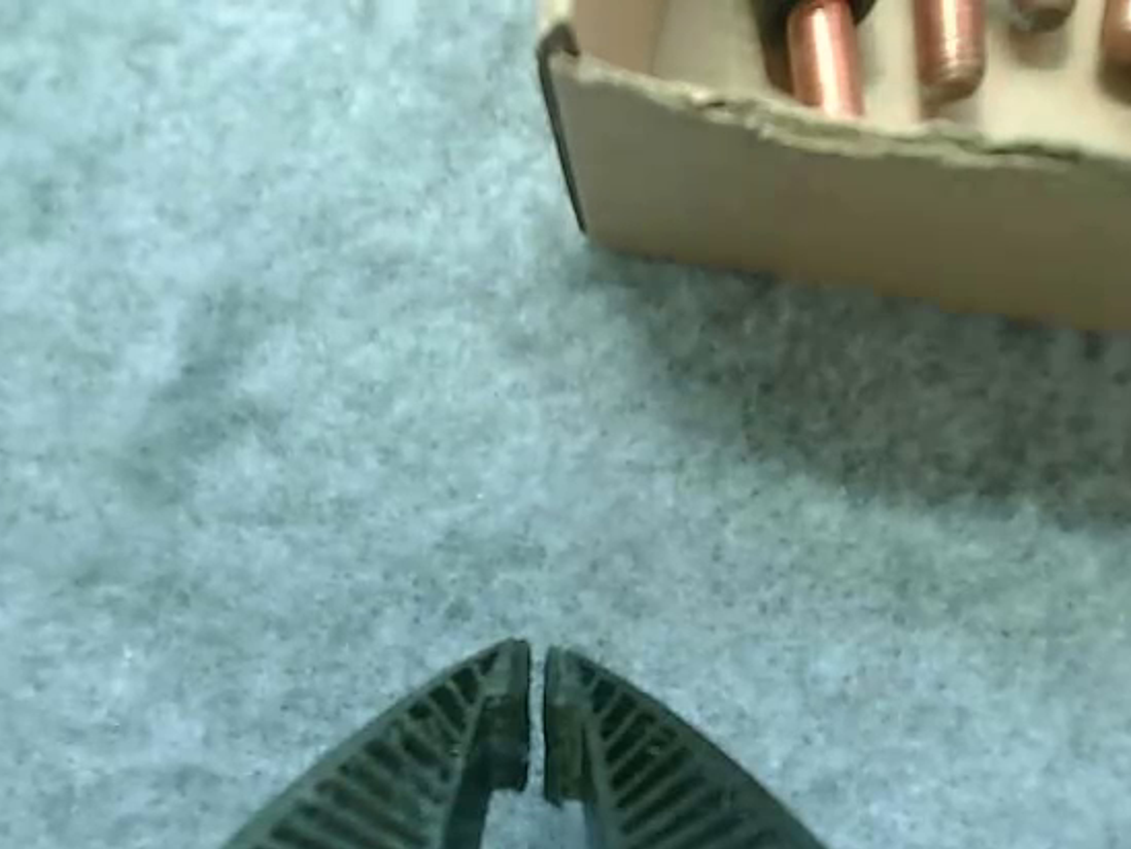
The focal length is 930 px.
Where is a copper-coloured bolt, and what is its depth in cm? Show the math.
Position in the image: (820, 50)
Edge pixels: (789, 63), (859, 55)
Span in pixels = √((859 - 789)² + (63 - 55)²) = 70 px
True span ≈ 1.0 cm
Depth = focal length · true span / span in pixels = 930 · 1.0 / 70 = 13.3 cm
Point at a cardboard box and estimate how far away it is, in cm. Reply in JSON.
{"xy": [1037, 207], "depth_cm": 10.3}
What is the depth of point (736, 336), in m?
0.144
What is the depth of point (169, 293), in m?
0.152
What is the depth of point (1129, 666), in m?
0.134
